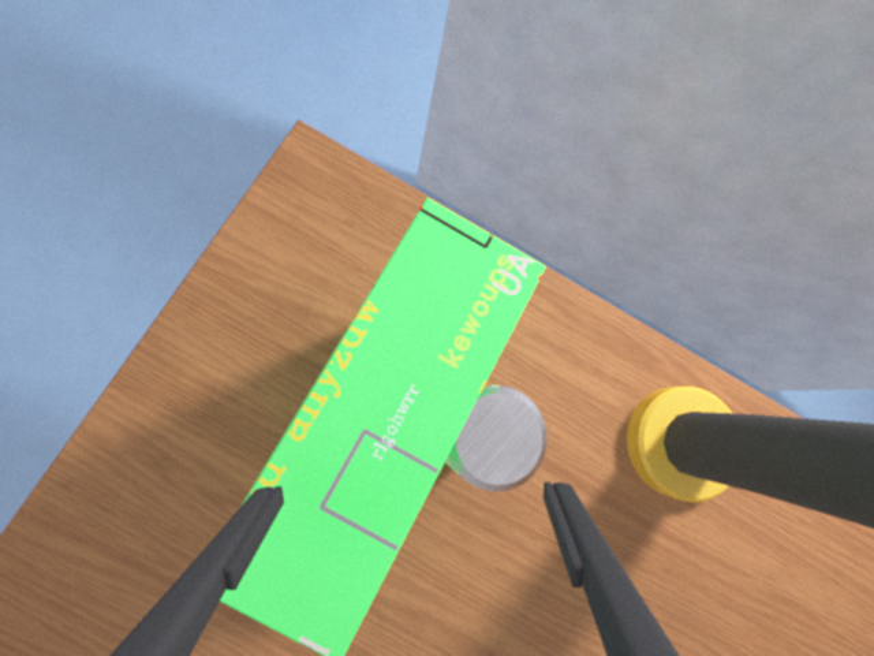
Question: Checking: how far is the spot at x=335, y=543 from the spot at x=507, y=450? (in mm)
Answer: 104 millimetres

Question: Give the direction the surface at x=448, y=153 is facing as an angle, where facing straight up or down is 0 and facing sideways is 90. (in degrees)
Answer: 90 deg

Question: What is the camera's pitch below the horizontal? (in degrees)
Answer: 78 deg

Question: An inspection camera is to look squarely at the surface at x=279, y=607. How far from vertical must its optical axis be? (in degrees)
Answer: 0 deg

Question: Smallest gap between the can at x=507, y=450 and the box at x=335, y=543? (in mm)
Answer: 5 millimetres

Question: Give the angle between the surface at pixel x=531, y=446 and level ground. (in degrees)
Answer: 0 deg

